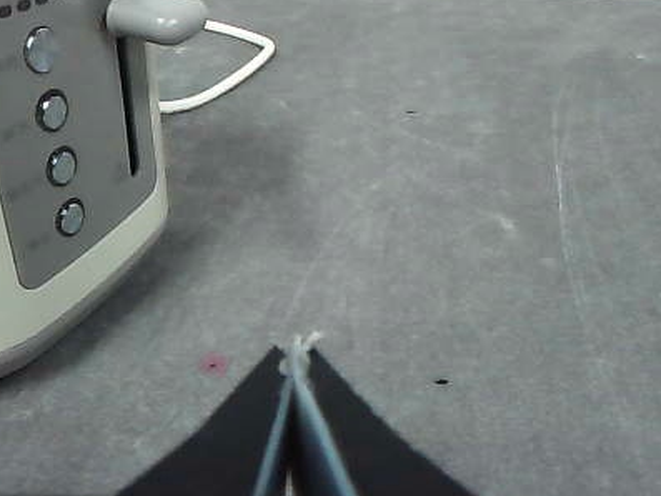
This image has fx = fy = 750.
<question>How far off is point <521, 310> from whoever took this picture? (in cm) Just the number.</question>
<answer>33.8</answer>
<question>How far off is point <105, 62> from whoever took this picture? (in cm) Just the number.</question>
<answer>26.1</answer>
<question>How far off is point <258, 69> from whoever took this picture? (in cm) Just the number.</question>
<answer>55.3</answer>
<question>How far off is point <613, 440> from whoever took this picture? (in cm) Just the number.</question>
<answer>28.1</answer>
